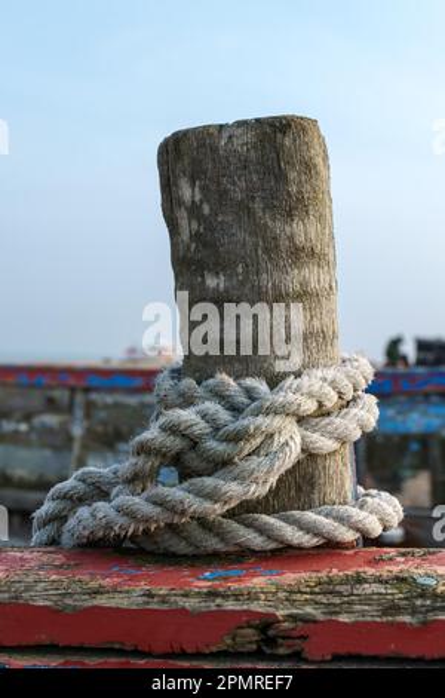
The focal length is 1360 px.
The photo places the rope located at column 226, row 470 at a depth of 1.102m.
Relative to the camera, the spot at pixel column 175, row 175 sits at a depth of 1.157m.
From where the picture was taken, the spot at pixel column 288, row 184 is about 1.131m away.
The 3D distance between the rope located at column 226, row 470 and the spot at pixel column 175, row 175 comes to 0.255m.
